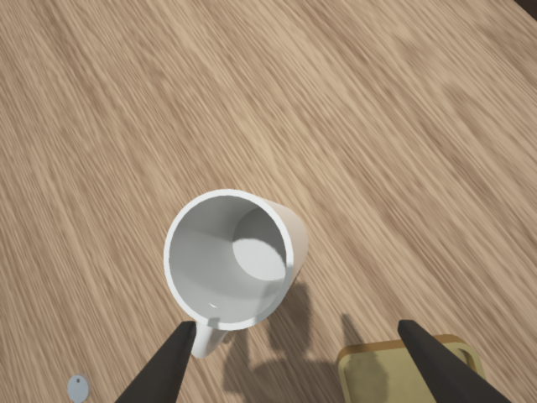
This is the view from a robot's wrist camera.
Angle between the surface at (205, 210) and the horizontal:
90°
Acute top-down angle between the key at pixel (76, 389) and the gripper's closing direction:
75°
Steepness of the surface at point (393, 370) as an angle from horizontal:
0°
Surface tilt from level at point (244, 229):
0°
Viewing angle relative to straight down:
14°
